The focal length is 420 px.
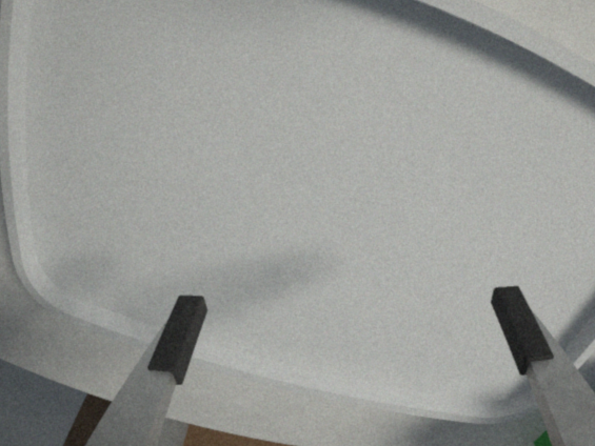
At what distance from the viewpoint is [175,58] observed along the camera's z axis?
0.480 ft

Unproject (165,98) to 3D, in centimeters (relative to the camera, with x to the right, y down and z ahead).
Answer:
(-5.2, -4.8, 15.5)

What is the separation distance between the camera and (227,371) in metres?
0.215

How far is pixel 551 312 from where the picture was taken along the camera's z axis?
0.618 ft

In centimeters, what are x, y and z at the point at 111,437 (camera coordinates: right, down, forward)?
(-4.6, 5.1, 8.7)

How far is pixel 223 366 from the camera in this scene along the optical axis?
0.213 metres

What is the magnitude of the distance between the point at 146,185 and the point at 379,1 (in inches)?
4.71

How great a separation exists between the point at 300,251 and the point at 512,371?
0.484 ft

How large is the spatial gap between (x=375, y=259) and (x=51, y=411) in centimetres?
216.4

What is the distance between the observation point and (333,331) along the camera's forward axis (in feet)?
0.683

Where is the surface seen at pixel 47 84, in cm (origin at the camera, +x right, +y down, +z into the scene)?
(-11.0, -6.0, 15.6)

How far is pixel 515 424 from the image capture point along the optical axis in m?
0.248

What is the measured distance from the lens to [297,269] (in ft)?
0.623

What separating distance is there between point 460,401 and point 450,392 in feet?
0.034

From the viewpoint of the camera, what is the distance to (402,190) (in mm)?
164

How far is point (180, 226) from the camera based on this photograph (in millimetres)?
185
